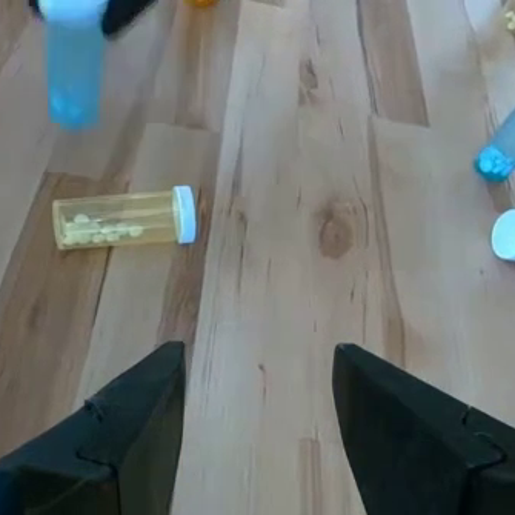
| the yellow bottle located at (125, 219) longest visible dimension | 6.6 cm |
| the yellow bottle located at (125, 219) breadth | 2.5 cm |
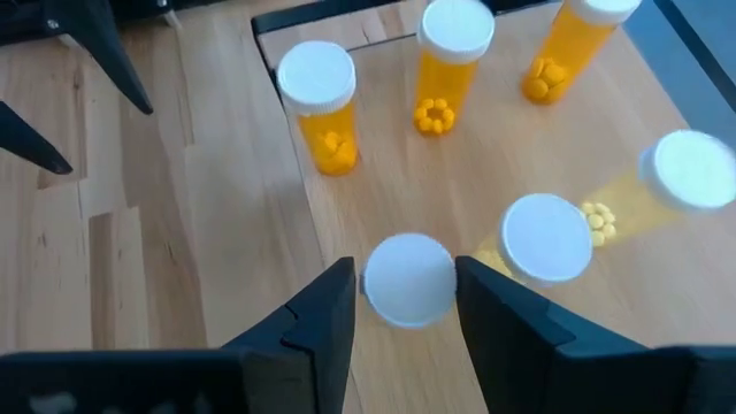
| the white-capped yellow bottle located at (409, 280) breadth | 2.6 cm |
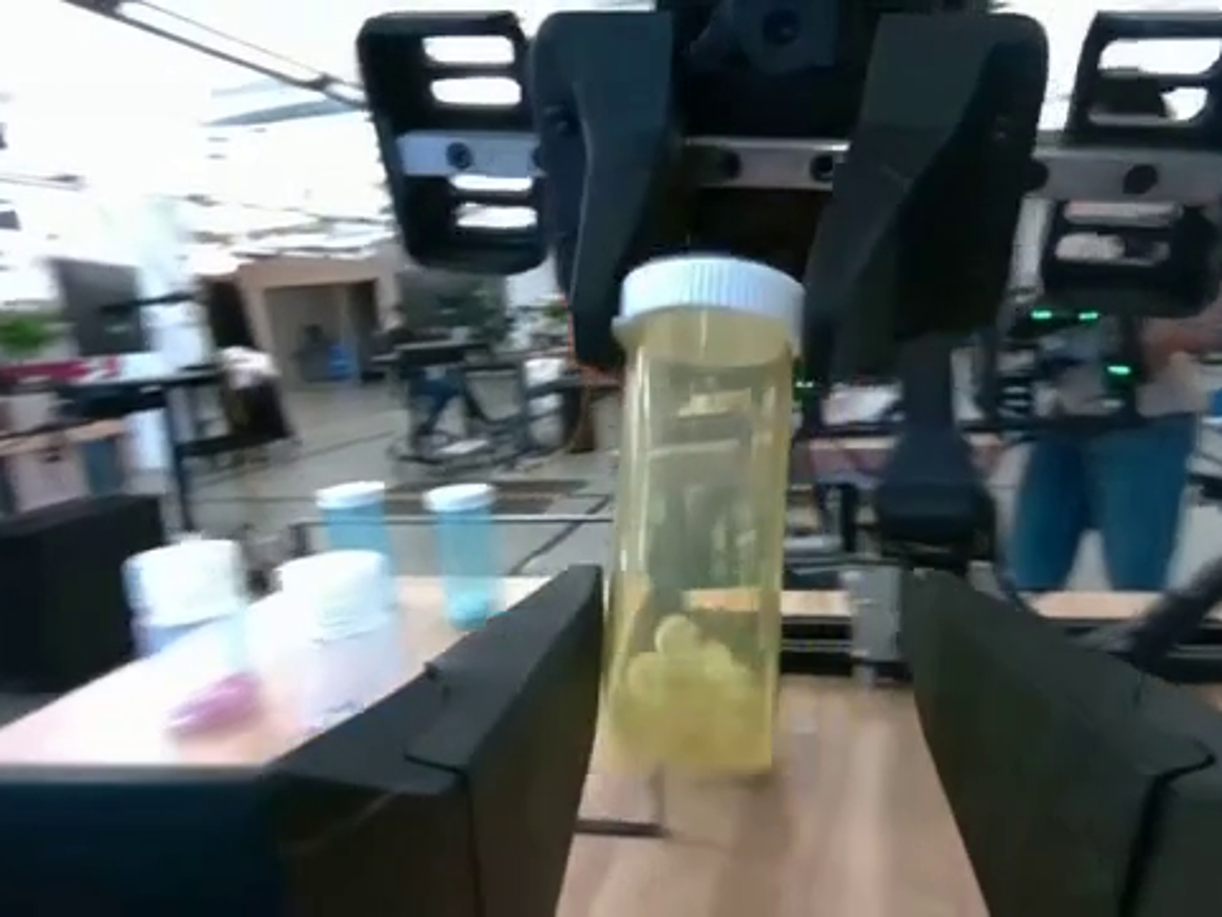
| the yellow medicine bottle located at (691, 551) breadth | 2.1 cm |
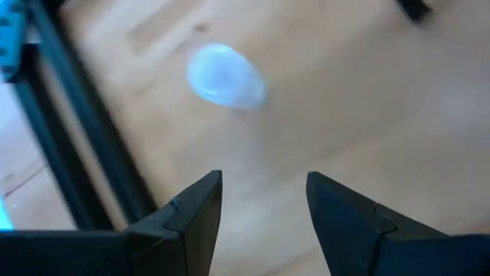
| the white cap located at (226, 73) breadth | 4.5 cm |
